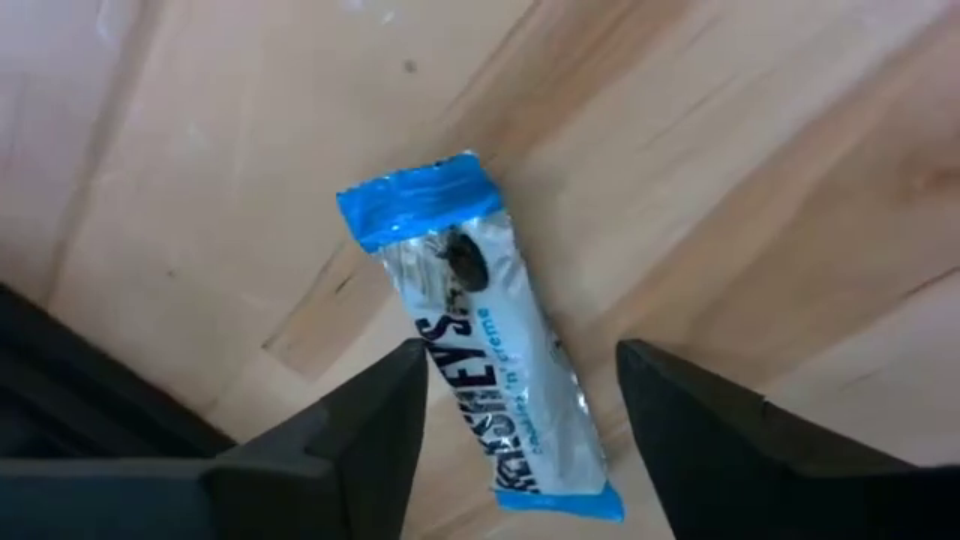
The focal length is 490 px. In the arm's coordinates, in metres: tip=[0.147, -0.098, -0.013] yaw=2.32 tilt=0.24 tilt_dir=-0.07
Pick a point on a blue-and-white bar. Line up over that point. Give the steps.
Blue-and-white bar: pixel (483, 348)
Where the gripper would land: (529, 359)
Gap right in the picture: about -0.008 m
Gap up in the picture: about 0.010 m
Picture right, in the arm's axes = (cos(yaw), sin(yaw)) = (cos(2.32), sin(2.32)) = (-0.681, 0.732)
Picture up, in the arm's axes = (-sin(yaw), cos(yaw)) = (-0.732, -0.681)
Move = gap right * picture right + gap up * picture up = -0.008 * (-0.681, 0.732) + 0.010 * (-0.732, -0.681) = (-0.002, -0.013) m
Target = tip + move = (0.147, -0.098) + (-0.002, -0.013) = (0.145, -0.111) m
Distance to move = sqrt((-0.002)^2 + (-0.013)^2) = 0.013 m
Lined up before the move (within 0.02 m)? 0.013 < 0.02, so yes
